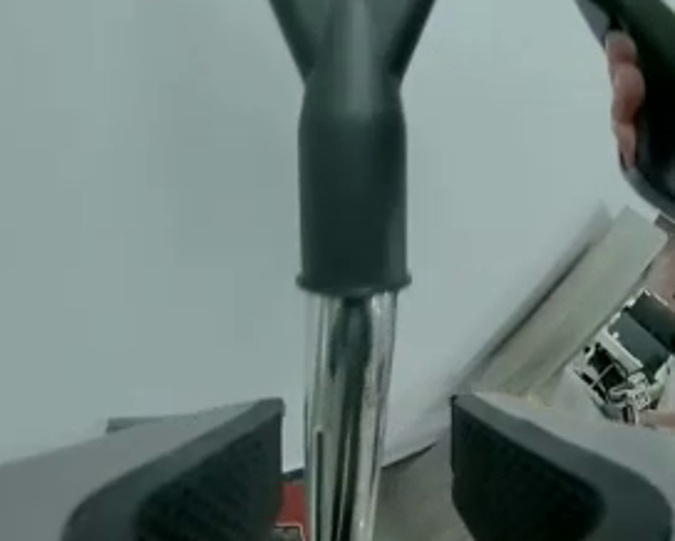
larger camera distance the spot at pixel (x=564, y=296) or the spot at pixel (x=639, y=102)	spot at pixel (x=564, y=296)
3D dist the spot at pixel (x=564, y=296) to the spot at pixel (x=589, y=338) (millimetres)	125
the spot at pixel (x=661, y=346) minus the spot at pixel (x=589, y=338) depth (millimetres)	2036
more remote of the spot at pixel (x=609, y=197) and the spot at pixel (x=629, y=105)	spot at pixel (x=609, y=197)
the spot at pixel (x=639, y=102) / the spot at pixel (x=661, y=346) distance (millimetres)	4129
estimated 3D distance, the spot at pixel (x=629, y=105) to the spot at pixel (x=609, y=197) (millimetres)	927
